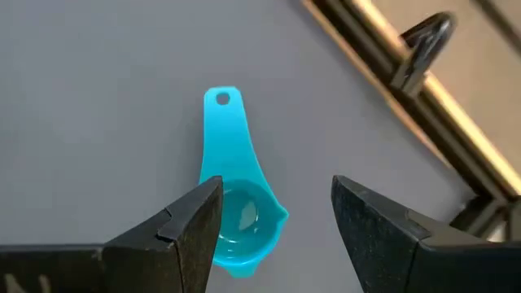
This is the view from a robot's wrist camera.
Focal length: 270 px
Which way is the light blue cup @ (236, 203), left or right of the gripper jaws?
Left
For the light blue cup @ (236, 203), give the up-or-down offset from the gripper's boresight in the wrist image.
5.4 cm down
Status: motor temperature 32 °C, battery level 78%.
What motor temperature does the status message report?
The status message reports a motor temperature of 32 °C.
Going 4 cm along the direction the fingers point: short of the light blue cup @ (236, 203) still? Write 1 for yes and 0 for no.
1
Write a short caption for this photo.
A robot gripper hovers over a plain grey surface near a small kitchen utensil.
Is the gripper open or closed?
The gripper is open, with a gap between its two black fingers.
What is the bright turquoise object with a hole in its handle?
It is a plastic measuring scoop or spoon.
